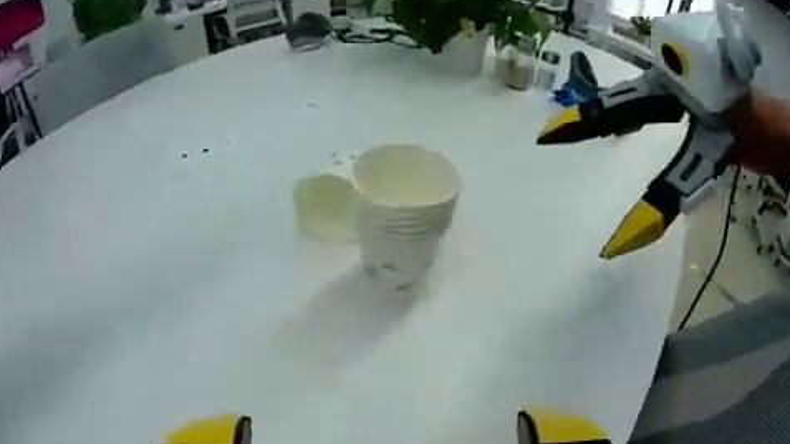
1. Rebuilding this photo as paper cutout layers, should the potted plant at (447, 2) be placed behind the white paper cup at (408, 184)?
Yes.
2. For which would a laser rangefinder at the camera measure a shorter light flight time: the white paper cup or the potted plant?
The white paper cup.
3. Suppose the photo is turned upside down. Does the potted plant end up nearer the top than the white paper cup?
No.
